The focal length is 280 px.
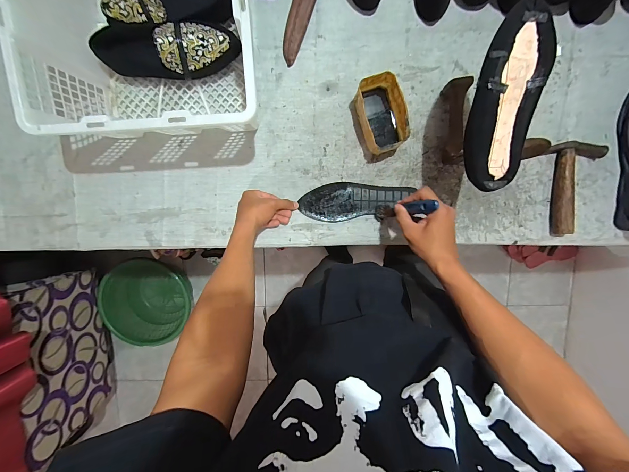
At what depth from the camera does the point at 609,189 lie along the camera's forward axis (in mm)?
555

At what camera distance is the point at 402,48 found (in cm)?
52.9

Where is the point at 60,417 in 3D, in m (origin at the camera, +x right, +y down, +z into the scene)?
(-0.894, 0.639, 0.970)

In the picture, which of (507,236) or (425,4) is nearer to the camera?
(425,4)

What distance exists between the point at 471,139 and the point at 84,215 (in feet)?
2.388

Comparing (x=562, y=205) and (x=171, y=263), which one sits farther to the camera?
(x=171, y=263)

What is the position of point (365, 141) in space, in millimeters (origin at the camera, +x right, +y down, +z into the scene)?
(101, -185, 544)

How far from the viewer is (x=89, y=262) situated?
1.166 metres

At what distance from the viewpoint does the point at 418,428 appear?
21.0 cm

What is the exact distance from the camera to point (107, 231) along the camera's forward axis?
0.579m

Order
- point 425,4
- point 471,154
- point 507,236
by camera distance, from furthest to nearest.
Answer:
point 507,236
point 425,4
point 471,154

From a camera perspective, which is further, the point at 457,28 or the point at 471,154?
the point at 457,28

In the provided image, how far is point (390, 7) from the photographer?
1.696ft

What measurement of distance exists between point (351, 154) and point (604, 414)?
1.622ft

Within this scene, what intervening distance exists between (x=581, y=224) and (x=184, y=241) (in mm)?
810

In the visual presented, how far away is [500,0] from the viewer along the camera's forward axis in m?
0.505

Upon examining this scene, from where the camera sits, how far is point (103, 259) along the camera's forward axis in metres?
1.224

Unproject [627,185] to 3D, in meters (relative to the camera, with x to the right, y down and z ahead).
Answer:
(0.613, -0.098, 0.540)

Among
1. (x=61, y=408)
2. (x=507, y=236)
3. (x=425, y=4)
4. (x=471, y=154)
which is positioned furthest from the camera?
(x=61, y=408)

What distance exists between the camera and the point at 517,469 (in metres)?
0.194

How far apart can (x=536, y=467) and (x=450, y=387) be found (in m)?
0.070

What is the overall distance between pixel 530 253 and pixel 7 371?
1.954 meters

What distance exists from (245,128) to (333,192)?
0.209 m
